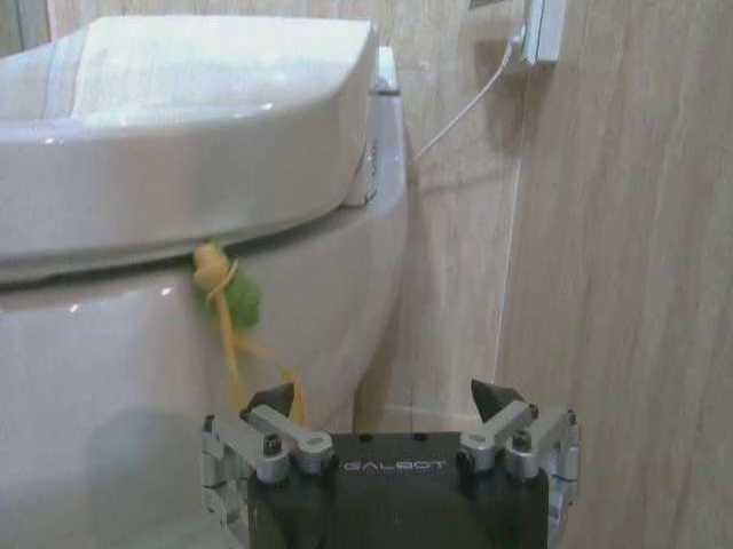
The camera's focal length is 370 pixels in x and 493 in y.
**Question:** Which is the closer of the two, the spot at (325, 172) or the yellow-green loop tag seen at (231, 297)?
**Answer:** the yellow-green loop tag seen at (231, 297)

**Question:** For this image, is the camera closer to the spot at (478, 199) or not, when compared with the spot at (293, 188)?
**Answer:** nope

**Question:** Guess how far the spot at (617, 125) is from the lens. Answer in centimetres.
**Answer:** 40.9 centimeters

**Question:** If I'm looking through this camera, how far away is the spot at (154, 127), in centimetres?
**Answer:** 18.5 centimeters

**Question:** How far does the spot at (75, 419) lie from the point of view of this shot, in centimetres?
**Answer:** 19.5 centimeters

